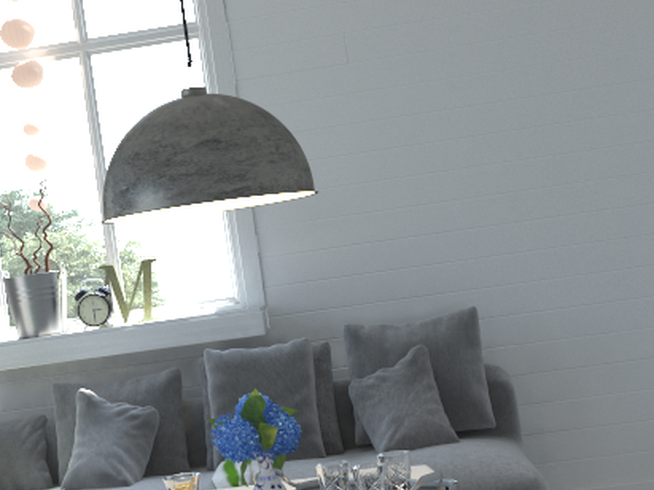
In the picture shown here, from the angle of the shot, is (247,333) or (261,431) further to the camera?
(247,333)

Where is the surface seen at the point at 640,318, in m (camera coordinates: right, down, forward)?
(1.51, 0.36, 6.96)

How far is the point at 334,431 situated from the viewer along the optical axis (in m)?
6.46

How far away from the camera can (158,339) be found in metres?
6.73

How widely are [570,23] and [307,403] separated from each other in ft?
7.45

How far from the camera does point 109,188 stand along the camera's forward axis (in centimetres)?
371

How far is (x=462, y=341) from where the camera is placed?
6.52 metres

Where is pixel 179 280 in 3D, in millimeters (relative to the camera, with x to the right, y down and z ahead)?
(-748, 181, 7087)

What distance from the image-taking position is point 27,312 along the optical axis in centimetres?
679

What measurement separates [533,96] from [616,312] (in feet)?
3.68

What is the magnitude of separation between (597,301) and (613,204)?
18.7 inches

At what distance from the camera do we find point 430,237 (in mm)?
6990

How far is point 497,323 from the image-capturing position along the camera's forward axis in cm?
698

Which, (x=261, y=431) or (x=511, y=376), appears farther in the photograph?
(x=511, y=376)

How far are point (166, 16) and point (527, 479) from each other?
300 cm

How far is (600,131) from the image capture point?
6.97 meters

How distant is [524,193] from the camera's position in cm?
698

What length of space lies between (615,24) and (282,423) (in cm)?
384

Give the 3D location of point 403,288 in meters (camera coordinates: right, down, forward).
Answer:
(0.37, 0.22, 6.99)

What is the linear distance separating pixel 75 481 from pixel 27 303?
1044 mm
